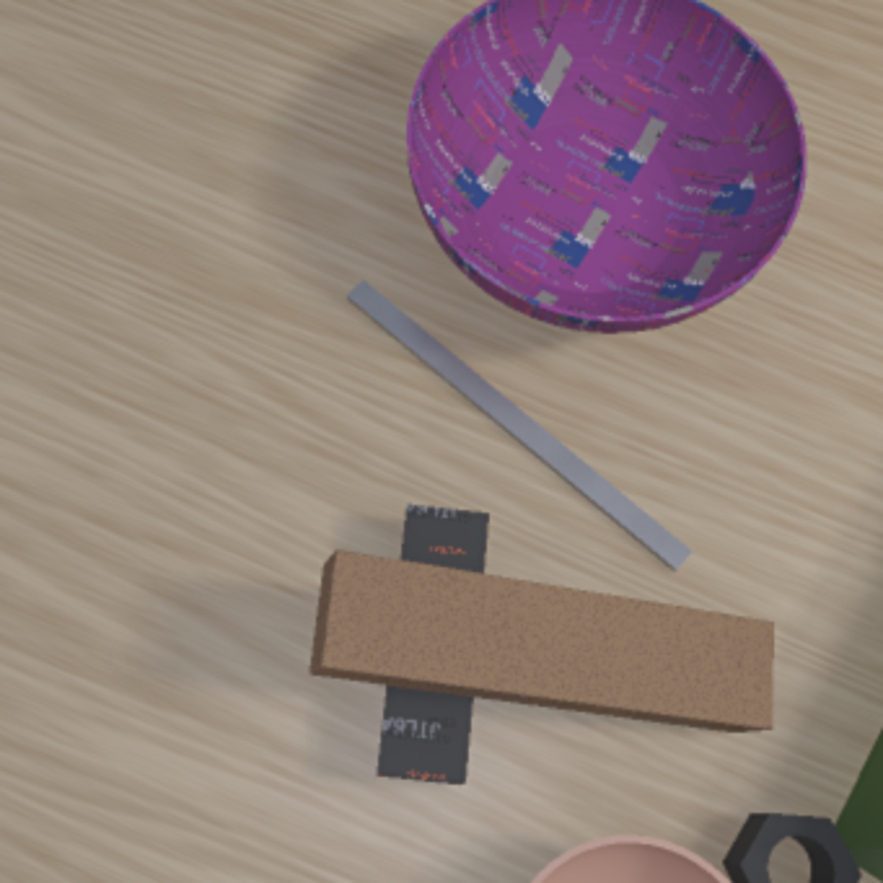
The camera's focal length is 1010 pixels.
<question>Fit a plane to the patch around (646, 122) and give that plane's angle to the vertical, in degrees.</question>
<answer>approximately 58 degrees</answer>
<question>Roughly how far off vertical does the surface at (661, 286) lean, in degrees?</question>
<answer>approximately 56 degrees</answer>
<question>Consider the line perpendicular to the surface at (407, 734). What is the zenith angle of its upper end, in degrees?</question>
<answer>approximately 0 degrees</answer>
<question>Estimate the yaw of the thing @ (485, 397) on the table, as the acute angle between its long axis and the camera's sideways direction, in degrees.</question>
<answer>approximately 41 degrees</answer>
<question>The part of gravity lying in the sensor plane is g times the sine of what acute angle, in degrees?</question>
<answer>approximately 21 degrees</answer>
